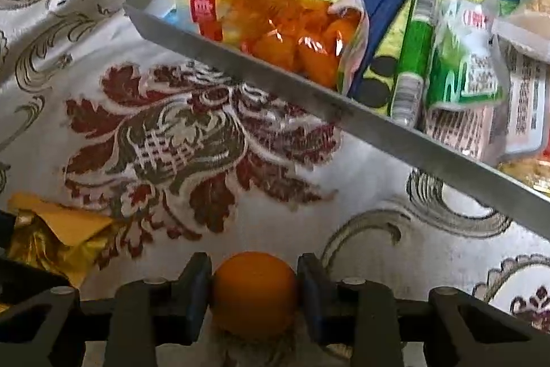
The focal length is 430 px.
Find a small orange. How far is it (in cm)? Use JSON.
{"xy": [254, 287], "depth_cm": 12.9}
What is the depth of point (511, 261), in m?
0.160
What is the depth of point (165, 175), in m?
0.216
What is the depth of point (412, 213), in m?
0.188
